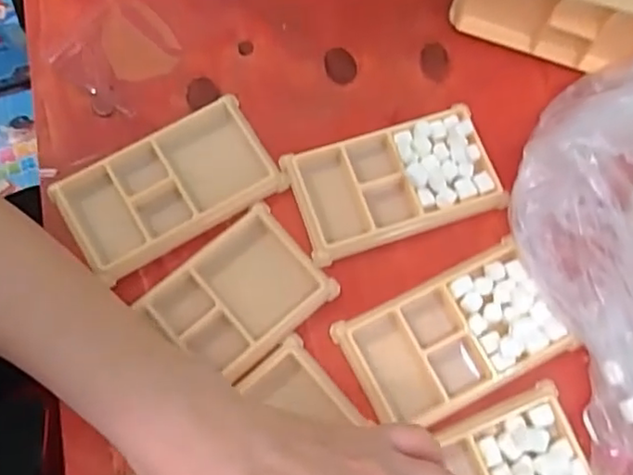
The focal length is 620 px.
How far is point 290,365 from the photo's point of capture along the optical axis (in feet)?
1.234

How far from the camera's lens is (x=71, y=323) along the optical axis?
278 millimetres

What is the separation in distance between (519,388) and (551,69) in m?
0.230

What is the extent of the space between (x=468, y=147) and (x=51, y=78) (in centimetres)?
29.2

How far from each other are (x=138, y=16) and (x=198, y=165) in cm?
14.0

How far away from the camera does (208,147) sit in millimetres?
420

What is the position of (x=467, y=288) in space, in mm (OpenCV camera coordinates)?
(96, 32, 394)

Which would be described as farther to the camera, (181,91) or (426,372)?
(181,91)

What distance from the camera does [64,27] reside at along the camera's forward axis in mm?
441

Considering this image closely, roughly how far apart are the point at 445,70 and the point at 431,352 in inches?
7.98

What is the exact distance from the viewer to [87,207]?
1.342ft

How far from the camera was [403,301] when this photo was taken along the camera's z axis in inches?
15.14

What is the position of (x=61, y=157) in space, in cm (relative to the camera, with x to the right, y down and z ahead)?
(-17.0, -5.4, 41.3)

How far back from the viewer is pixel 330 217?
43.9 cm

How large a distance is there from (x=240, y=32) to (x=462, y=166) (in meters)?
0.186

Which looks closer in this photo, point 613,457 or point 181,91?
point 613,457

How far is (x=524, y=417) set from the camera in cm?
36.7

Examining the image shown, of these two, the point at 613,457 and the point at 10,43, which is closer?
the point at 613,457

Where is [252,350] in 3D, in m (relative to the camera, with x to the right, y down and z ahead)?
(-0.039, 0.068, 0.375)

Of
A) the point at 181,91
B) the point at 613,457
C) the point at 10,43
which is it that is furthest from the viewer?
the point at 10,43

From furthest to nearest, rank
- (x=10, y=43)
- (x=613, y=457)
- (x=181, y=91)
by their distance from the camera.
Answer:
(x=10, y=43)
(x=181, y=91)
(x=613, y=457)

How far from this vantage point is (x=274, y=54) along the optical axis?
444 millimetres

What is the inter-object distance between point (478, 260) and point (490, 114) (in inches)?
4.70
